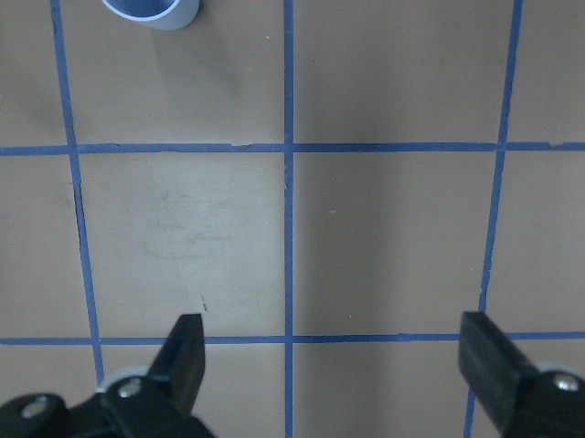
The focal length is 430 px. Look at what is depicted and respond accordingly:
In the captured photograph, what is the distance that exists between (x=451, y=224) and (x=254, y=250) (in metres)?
0.23

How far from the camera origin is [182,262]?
50.3cm

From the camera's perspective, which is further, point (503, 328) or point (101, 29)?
point (503, 328)

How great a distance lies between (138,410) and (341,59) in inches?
16.67

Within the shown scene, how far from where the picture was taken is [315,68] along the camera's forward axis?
0.45 metres

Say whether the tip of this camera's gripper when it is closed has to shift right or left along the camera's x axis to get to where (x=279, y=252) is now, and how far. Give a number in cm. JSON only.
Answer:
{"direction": "left", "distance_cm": 3.6}

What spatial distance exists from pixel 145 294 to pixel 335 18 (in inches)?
14.87

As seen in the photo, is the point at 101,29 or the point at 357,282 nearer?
the point at 101,29

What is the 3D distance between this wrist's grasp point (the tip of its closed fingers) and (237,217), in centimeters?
34.4

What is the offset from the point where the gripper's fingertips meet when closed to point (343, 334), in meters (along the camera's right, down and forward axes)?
(0.042, 0.106, 0.371)

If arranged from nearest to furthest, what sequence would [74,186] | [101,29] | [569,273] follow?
[101,29], [74,186], [569,273]

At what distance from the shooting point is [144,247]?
497 millimetres

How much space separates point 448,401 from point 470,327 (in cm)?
49.1

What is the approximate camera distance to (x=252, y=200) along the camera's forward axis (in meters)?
0.49

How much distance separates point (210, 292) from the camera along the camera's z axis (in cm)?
51.3

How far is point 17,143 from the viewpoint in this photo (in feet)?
1.52

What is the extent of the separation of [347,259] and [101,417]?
42.5 cm

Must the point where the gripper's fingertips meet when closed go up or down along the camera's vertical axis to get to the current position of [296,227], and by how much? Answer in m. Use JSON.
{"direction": "up", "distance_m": 0.027}

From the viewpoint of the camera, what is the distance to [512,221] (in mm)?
498

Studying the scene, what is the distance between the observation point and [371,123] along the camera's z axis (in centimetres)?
46.8

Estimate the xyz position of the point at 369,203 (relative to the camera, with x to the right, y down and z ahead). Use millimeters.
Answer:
(80, -16, 490)

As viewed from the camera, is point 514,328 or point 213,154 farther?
point 514,328

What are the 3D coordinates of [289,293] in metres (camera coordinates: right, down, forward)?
(-0.013, 0.091, 0.515)

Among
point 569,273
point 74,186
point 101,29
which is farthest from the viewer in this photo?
point 569,273

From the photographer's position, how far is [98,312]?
0.52m

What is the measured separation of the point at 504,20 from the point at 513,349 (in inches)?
17.17

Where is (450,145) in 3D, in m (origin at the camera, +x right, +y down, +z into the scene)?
(0.167, -0.080, 0.475)
